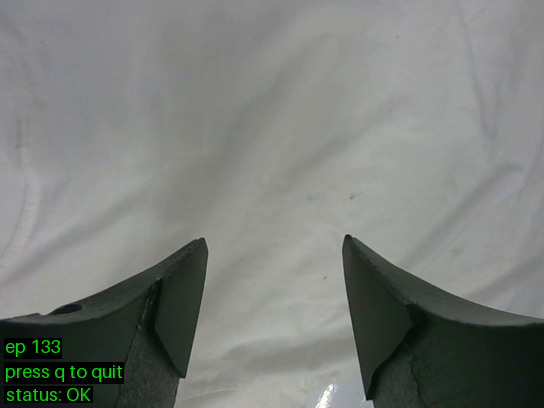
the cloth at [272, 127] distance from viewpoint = 23.3 centimetres
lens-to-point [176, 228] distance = 23.4 centimetres
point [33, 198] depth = 19.7 centimetres
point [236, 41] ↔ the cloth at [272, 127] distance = 5.8 centimetres
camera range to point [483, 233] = 35.4 centimetres
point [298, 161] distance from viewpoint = 24.9 centimetres
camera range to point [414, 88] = 26.3 centimetres
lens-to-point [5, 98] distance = 17.7 centimetres
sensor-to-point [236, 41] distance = 20.7 centimetres
